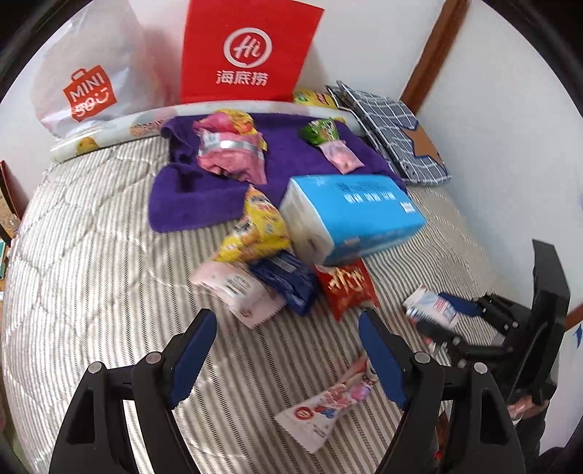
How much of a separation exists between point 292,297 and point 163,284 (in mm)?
115

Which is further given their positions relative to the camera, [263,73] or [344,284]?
[263,73]

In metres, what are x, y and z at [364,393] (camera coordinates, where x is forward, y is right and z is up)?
(0.144, 0.061, -0.111)

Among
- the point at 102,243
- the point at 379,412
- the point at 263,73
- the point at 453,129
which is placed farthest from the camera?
the point at 453,129

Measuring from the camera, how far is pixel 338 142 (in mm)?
338

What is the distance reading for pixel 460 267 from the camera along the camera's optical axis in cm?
29.8

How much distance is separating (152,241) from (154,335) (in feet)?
0.32

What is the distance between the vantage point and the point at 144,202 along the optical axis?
8.70 inches

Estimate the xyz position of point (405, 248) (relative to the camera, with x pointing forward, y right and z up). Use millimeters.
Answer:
(284, 164, 5)

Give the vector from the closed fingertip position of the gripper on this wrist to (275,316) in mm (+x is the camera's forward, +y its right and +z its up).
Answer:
(55, -11, -20)

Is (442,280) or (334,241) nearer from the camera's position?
(334,241)

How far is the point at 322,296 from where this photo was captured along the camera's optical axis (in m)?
0.21

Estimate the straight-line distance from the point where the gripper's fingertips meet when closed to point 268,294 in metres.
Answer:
0.06

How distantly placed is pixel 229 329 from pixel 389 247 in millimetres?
207

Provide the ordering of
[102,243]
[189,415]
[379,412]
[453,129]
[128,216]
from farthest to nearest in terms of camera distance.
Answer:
[453,129] → [128,216] → [102,243] → [379,412] → [189,415]

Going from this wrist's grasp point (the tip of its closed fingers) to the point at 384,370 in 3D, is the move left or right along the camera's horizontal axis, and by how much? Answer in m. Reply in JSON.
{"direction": "right", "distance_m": 0.039}

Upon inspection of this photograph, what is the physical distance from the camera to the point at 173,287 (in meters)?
0.18

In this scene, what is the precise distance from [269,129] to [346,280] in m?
0.30

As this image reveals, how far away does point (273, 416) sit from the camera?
139mm

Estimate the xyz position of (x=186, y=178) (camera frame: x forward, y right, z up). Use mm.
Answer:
(228, -116, 85)

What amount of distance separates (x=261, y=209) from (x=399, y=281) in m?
0.18

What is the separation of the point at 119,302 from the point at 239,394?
13.2 cm

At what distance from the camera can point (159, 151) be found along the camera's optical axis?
0.907 feet

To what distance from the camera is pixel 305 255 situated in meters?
0.22

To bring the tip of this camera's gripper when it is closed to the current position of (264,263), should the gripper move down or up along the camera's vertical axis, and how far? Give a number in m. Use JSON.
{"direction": "up", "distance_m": 0.025}

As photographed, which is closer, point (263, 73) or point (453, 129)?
point (263, 73)

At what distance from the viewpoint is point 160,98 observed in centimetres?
28.7
